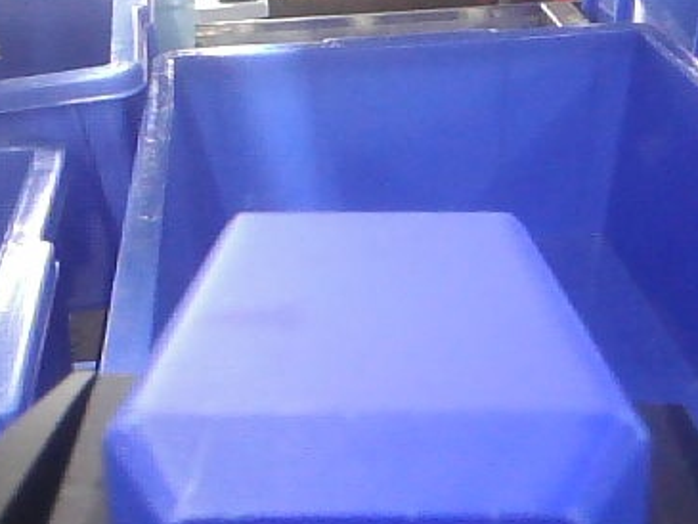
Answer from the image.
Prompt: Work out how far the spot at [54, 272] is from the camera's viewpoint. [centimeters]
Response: I'd say 43.5 centimeters.

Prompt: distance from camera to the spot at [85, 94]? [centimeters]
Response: I'd say 53.9 centimeters.

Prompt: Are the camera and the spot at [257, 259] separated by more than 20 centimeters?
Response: No.

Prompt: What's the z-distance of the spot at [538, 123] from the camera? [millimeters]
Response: 681 millimeters, roughly.

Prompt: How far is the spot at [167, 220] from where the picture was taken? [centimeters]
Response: Its depth is about 46.0 centimeters.

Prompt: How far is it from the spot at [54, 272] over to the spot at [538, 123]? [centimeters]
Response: Approximately 38.1 centimeters.

